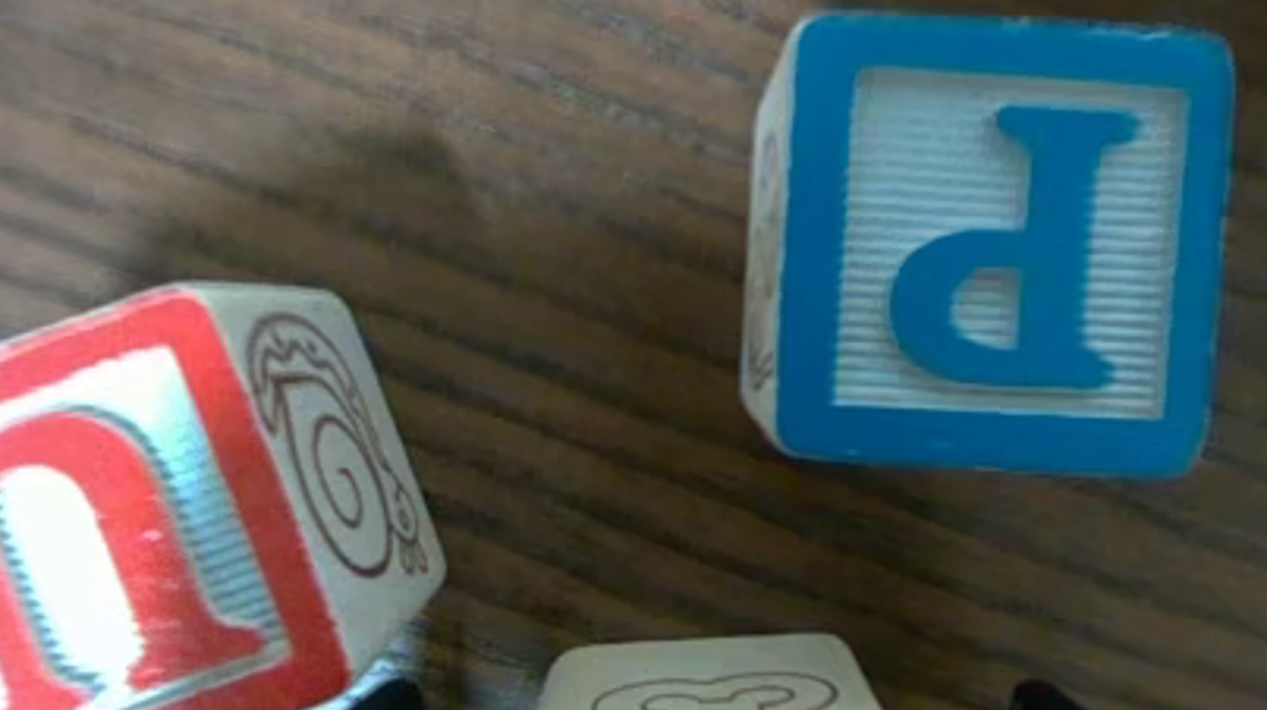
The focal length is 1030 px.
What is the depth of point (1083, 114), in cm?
6.7
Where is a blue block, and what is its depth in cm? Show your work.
Pixel: (988, 149)
Edges: (974, 466), (1000, 20)
Apparent size = √((1000 − 974)² + (466 − 20)²) = 447 px
Actual size ≈ 2.9 cm
Depth = focal length × actual size / apparent size = 1030 × 2.9 / 447 = 6.7 cm
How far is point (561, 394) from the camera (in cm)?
9.8
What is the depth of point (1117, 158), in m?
0.067
